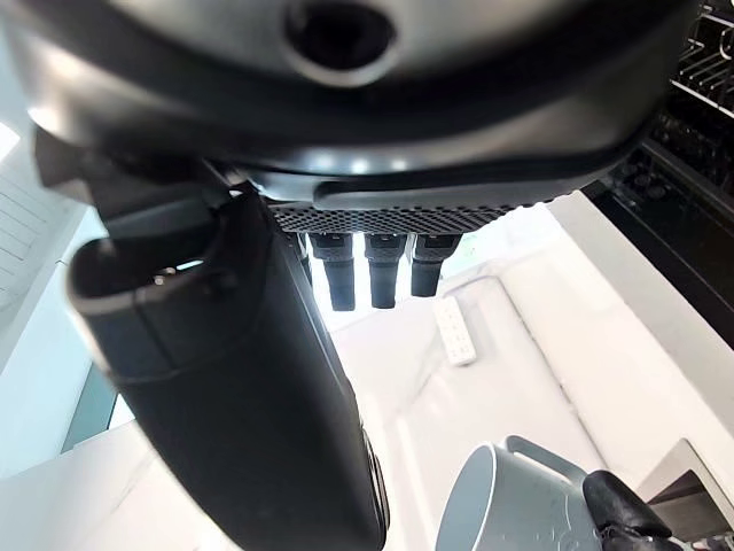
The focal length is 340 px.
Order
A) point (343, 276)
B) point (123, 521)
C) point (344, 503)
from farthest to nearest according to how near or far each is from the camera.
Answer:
point (123, 521) → point (343, 276) → point (344, 503)

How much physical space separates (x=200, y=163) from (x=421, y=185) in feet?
0.110

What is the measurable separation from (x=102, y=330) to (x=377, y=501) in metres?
0.063

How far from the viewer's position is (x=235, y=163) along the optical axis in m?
0.049

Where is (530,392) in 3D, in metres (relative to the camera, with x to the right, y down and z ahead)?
(0.287, 0.182, 0.610)

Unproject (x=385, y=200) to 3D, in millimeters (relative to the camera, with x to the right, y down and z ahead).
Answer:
(3, -16, 62)

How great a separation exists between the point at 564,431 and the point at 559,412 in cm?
2.9

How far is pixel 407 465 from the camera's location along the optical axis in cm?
60.8

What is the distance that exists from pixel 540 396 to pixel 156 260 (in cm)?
67.1

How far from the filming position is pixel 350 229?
0.305ft

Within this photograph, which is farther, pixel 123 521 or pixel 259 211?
pixel 123 521

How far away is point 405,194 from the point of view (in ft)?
0.197

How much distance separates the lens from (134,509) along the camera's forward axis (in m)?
0.771

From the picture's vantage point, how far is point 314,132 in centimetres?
4.6

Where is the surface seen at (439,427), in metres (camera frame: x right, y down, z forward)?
(0.131, 0.249, 0.622)

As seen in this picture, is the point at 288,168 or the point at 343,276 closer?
the point at 288,168

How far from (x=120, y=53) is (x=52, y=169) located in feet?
0.062

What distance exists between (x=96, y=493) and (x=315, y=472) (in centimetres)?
108.8

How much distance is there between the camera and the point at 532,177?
56 mm

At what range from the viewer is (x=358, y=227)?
3.59 inches

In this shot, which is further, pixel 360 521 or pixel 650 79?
pixel 360 521

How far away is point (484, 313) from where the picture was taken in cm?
70.2

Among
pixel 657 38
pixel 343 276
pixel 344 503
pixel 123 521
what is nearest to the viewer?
pixel 657 38
